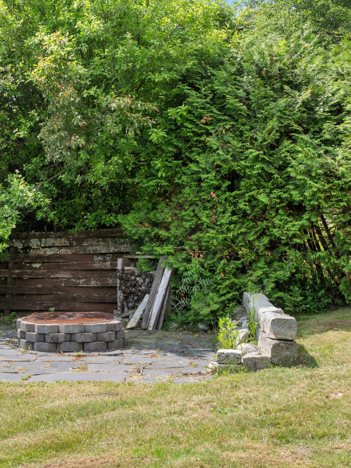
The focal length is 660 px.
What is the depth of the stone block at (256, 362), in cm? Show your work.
Edge pixels: (242, 361), (270, 361)
Actual size ≈ 27.4 cm
Apparent size = 270 − 242 = 28 px
Distance from the camera = focal length × actual size ÷ apparent size = 660 × 27.4 ÷ 28 = 645.9 cm
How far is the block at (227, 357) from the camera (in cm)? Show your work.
Edge pixels: (216, 356), (241, 356)
Actual size ≈ 24.1 cm
Apparent size = 241 − 216 = 25 px
Distance from the camera = focal length × actual size ÷ apparent size = 660 × 24.1 ÷ 25 = 636.2 cm
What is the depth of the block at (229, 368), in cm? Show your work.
Edge pixels: (216, 368), (241, 368)
Actual size ≈ 24.3 cm
Apparent size = 241 − 216 = 25 px
Distance from the camera = focal length × actual size ÷ apparent size = 660 × 24.3 ÷ 25 = 641.5 cm
